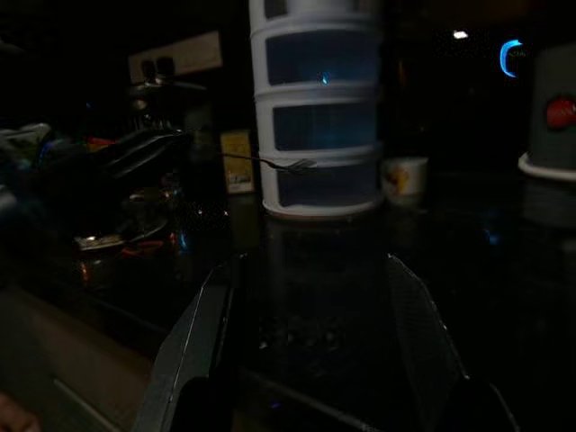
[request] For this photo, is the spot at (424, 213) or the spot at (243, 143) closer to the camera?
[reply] The spot at (424, 213)
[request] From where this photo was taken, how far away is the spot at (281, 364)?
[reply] About 26.7 cm
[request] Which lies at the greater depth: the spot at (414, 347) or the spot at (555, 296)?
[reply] The spot at (555, 296)
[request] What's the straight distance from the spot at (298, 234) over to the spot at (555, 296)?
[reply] About 32.1 cm
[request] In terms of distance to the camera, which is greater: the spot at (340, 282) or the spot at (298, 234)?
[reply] The spot at (298, 234)
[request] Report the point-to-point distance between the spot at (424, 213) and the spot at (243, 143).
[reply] About 43.5 cm
